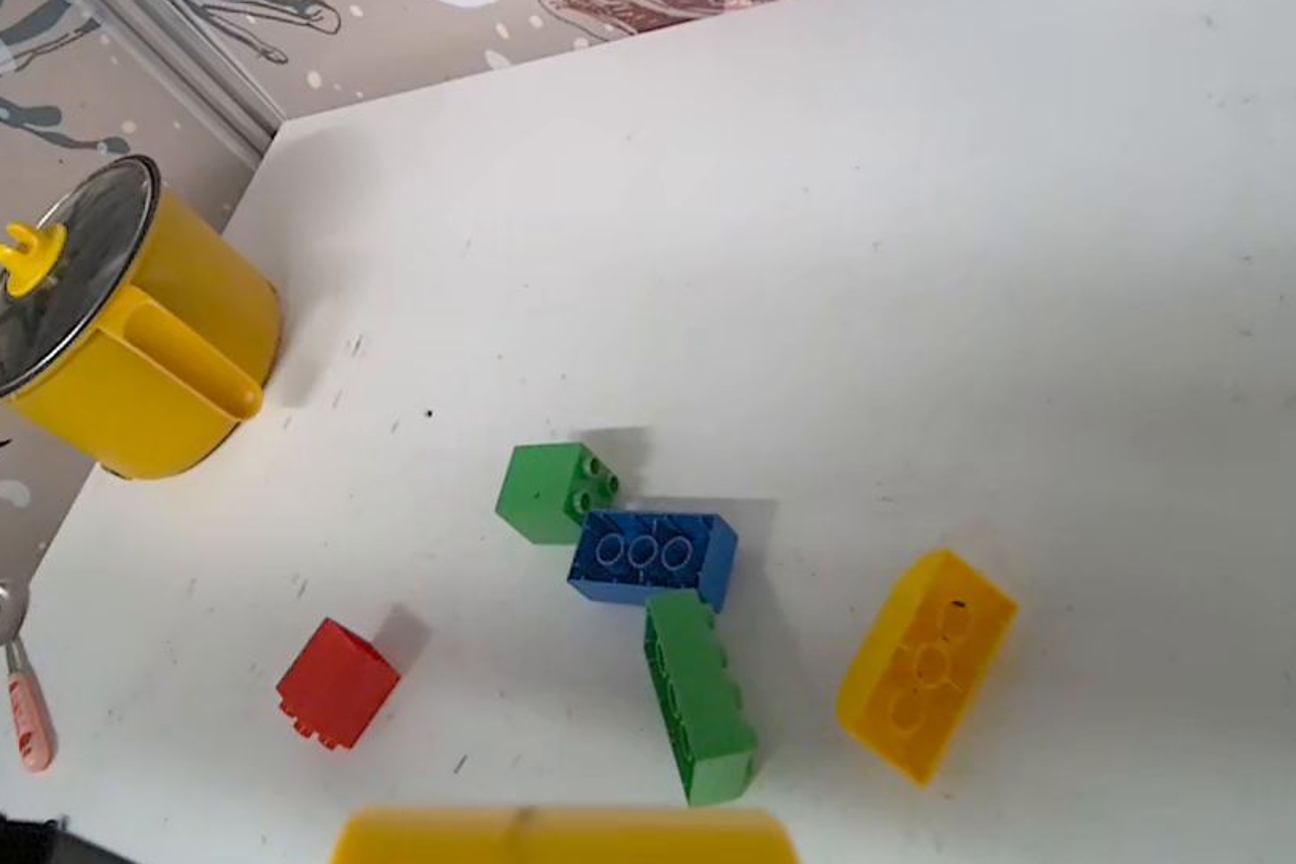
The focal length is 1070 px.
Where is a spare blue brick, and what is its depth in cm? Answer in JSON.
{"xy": [650, 552], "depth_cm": 43.0}
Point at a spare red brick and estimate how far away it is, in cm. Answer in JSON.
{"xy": [339, 680], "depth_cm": 48.1}
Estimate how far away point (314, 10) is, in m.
0.803
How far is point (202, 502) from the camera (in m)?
0.667
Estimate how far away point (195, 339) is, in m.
0.611
